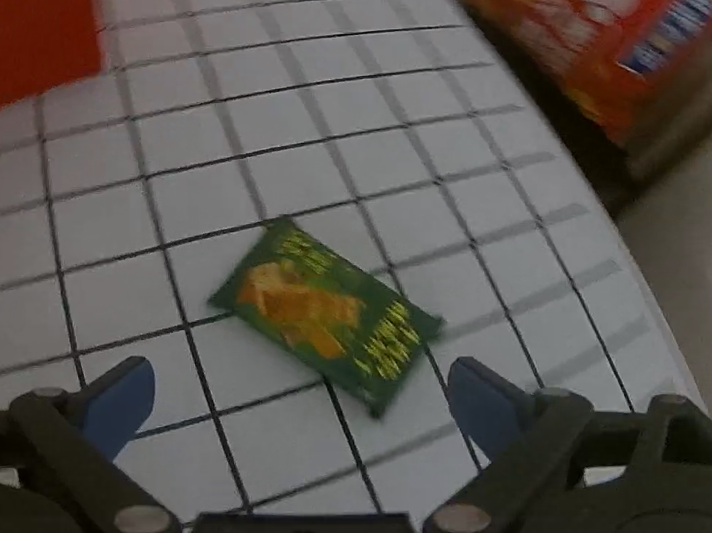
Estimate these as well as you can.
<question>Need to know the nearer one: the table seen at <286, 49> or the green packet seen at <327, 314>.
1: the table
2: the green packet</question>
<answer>2</answer>
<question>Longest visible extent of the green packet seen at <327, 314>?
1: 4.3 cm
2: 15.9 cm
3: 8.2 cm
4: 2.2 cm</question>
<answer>3</answer>
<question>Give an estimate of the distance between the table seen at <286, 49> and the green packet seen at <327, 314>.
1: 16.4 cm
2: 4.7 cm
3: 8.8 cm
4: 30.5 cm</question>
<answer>1</answer>
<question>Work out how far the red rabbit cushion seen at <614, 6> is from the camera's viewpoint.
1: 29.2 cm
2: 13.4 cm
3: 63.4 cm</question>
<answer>3</answer>
